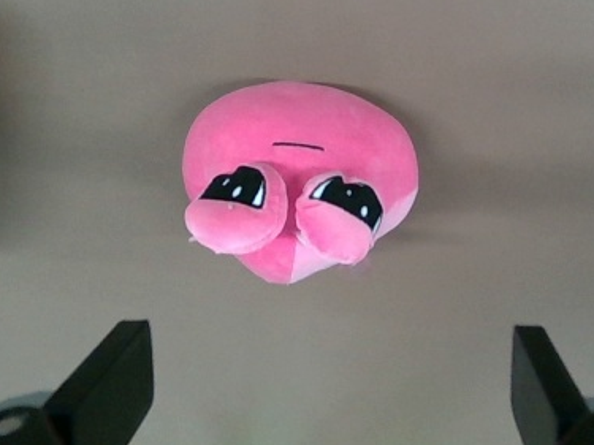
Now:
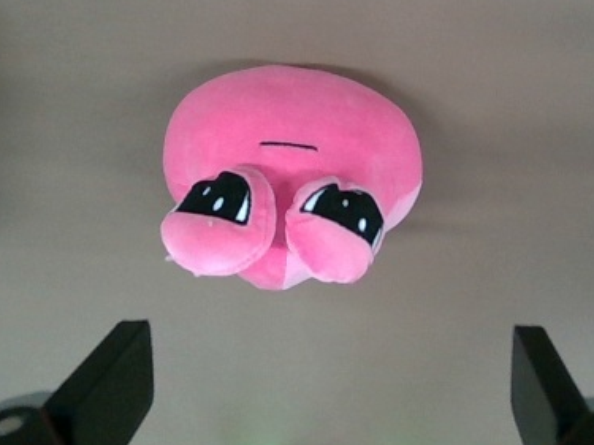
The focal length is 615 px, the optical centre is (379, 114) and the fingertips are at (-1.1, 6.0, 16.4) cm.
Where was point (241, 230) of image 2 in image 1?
[257, 213]
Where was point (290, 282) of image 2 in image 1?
[298, 275]
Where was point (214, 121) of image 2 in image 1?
[231, 126]
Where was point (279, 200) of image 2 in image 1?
[290, 191]
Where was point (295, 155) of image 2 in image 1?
[304, 155]
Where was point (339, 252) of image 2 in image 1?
[344, 233]
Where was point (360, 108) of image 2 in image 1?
[362, 117]
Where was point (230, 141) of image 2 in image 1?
[246, 143]
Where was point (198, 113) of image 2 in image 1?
[217, 120]
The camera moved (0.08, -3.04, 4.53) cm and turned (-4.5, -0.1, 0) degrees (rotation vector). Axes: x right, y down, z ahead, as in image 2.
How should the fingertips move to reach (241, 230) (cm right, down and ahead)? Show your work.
Match in image 1: (257, 213)
Lens distortion: small
With the camera's turn undone = (257, 213) rotated by (4.5, 0.1, 0) degrees = (259, 164)
Parallax in y = 164 - 230 = -66 px
Pixels from centre = 164 - 114 = 50 px
Depth = (focal length * move down - pixels from centre * move ahead) / parallax = (615 * (-3.04) - 50 * 4.53) / (-66) = (-1869.6 - 226.5) / (-66) = -2096.1 / (-66) = 31.8 cm
Right of the camera = (x - centre x) * depth / focal length = (241 - 379) * 31.8 / 615 = -7.1 cm
Down from the camera = (y - centre y) * depth / focal length = (230 - 114) * 31.8 / 615 = 6.0 cm
From the fingertips = (right, down, depth) - fingertips = (-7.1, 6.0, 31.8) - (-1.1, 6.0, 16.4) = (-6.0, 0.0, 15.4) cm
Between the fingers? no
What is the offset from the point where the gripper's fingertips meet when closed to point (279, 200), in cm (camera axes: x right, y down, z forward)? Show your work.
Match in image 1: (290, 191)
Lens distortion: small
With the camera's turn undone = (290, 191) rotated by (4.5, 0.1, 0) degrees = (292, 142)
Parallax in y = 142 - 200 = -58 px
Pixels from centre = 142 - 114 = 28 px
Depth = (focal length * move down - pixels from centre * move ahead) / parallax = (615 * (-3.04) - 28 * 4.53) / (-58) = (-1869.6 - 126.84) / (-58) = -1996.44 / (-58) = 34.4 cm
Right of the camera = (x - centre x) * depth / focal length = (279 - 379) * 34.4 / 615 = -5.6 cm
Down from the camera = (y - centre y) * depth / focal length = (200 - 114) * 34.4 / 615 = 4.8 cm
From the fingertips = (right, down, depth) - fingertips = (-5.6, 4.8, 34.4) - (-1.1, 6.0, 16.4) = (-4.5, -1.2, 18.0) cm
Between the fingers? no
